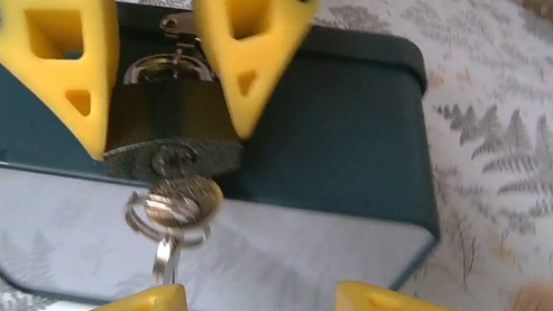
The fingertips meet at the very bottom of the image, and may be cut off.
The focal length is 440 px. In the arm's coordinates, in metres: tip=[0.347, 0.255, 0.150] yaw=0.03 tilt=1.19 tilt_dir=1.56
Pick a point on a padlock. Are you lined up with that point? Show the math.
Padlock: pixel (168, 137)
Going straight down, the gripper lands: below the picture
Offset right in the picture ≈ -0.022 m
Offset up in the picture ≈ 0.031 m
Picture right, in the arm's axes = (cos(yaw), sin(yaw)) = (cos(0.03), sin(0.03)) = (1.000, 0.030)
Picture up, in the arm's axes = (-sin(yaw), cos(yaw)) = (-0.030, 1.000)
Move = offset right × picture right + offset up × picture up = -0.022 × (1.000, 0.030) + 0.031 × (-0.030, 1.000) = (-0.023, 0.030) m
Goal = tip + move = (0.347, 0.255) + (-0.023, 0.030) = (0.324, 0.285) m
Distance to move = √((-0.023)² + 0.030²) = 0.038 m
Lined up (within 0.02 m)? 0.038 ≥ 0.02, so no
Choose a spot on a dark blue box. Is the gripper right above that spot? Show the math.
Dark blue box: pixel (342, 126)
Going straight down, the gripper lands: below the picture
Offset right in the picture ≈ 0.027 m
Offset up in the picture ≈ 0.057 m
Picture right, in the arm's axes = (cos(yaw), sin(yaw)) = (cos(0.03), sin(0.03)) = (1.000, 0.030)
Picture up, in the arm's axes = (-sin(yaw), cos(yaw)) = (-0.030, 1.000)
Move = offset right × picture right + offset up × picture up = 0.027 × (1.000, 0.030) + 0.057 × (-0.030, 1.000) = (0.025, 0.058) m
Goal = tip + move = (0.347, 0.255) + (0.025, 0.058) = (0.372, 0.313) m
Distance to move = √(0.025² + 0.058²) = 0.063 m
Lined up (within 0.02 m)? 0.063 ≥ 0.02, so no
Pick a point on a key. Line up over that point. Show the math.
Key: pixel (176, 200)
Going straight down, the gripper lands: below the picture
Offset right in the picture ≈ -0.018 m
Offset up in the picture ≈ 0.018 m
Picture right, in the arm's axes = (cos(yaw), sin(yaw)) = (cos(0.03), sin(0.03)) = (1.000, 0.030)
Picture up, in the arm's axes = (-sin(yaw), cos(yaw)) = (-0.030, 1.000)
Move = offset right × picture right + offset up × picture up = -0.018 × (1.000, 0.030) + 0.018 × (-0.030, 1.000) = (-0.019, 0.017) m
Goal = tip + move = (0.347, 0.255) + (-0.019, 0.017) = (0.328, 0.272) m
Distance to move = √((-0.019)² + 0.017²) = 0.025 m
Lined up before the move (within 0.02 m)? 0.025 ≥ 0.02, so no
